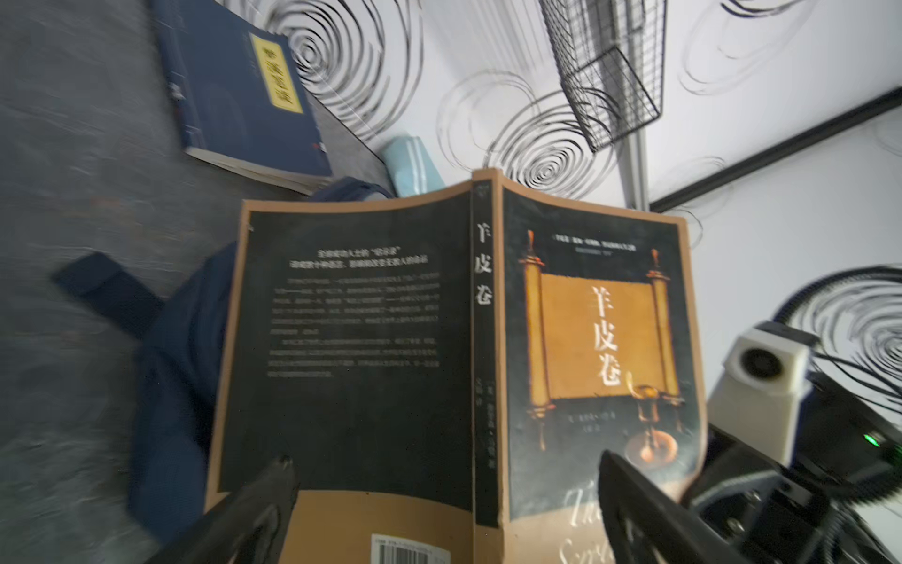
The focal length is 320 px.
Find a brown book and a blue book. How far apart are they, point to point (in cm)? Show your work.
Brown book: at (462, 339), depth ≈ 15.0 cm
Blue book: at (236, 90), depth ≈ 30.7 cm
Gap across the image ≈ 29.4 cm
Depth gap = 30.7 - 15.0 = 15.7 cm
Straight-line distance = √(gap across the image² + depth gap²) = √(29.4² + 15.7²) = 33.3 cm
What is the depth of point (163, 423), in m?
0.15
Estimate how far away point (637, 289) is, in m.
0.18
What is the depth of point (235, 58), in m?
0.32
